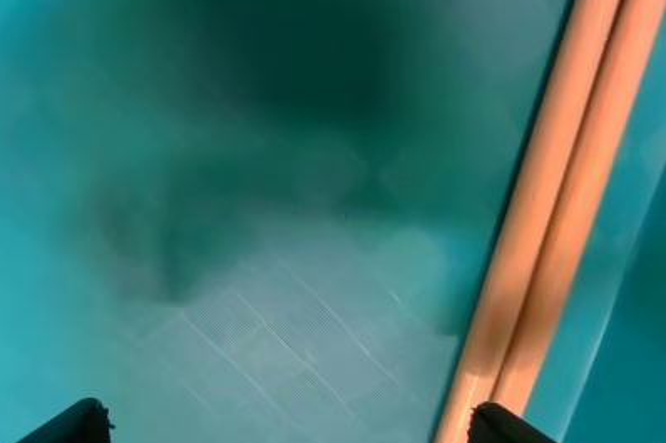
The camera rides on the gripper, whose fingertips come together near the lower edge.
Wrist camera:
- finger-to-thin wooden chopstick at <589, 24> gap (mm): 84
